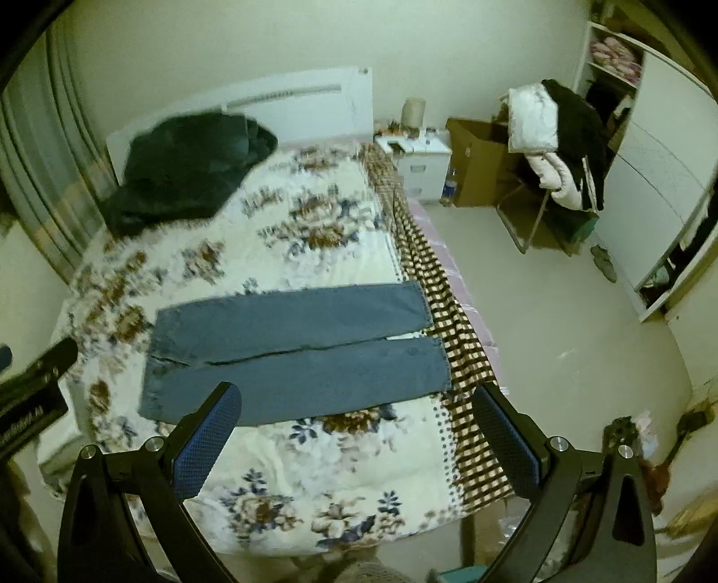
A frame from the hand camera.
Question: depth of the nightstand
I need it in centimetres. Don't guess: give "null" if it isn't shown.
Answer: 144.2 cm

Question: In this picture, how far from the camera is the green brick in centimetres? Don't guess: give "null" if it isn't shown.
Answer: null

